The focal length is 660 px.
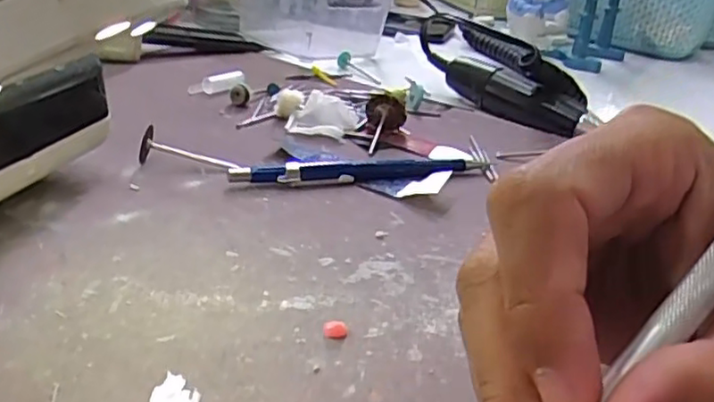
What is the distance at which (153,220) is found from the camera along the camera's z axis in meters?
0.267

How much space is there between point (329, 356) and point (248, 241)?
0.238 ft

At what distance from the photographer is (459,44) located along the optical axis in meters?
0.614

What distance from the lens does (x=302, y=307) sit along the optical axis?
8.86 inches

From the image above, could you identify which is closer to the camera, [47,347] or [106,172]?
[47,347]

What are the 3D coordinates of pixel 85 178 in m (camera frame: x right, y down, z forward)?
(-0.121, -0.010, 0.292)

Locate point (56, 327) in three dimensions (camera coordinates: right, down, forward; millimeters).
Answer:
(-93, 39, 203)

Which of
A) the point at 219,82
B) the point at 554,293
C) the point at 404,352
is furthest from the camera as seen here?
the point at 219,82

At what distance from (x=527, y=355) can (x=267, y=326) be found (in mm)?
109

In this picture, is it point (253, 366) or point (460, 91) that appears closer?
point (253, 366)

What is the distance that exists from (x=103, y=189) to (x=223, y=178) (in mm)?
52

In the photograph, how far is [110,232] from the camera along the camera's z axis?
25.6cm

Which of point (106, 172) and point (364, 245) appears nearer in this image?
point (364, 245)

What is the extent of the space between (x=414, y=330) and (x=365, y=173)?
0.372 ft

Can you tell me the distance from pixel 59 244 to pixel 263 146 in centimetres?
12.9

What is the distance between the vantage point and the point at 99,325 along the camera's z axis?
0.205 metres

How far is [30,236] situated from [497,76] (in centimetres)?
30.1

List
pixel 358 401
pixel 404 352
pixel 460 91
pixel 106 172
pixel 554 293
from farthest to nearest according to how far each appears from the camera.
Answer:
1. pixel 460 91
2. pixel 106 172
3. pixel 404 352
4. pixel 358 401
5. pixel 554 293

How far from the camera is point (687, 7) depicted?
0.636 m

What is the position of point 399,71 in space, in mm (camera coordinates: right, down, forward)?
(33, -102, 515)

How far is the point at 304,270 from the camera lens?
24.5 cm

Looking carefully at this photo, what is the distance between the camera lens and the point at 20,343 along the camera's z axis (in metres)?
0.193

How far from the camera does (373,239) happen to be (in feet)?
0.887
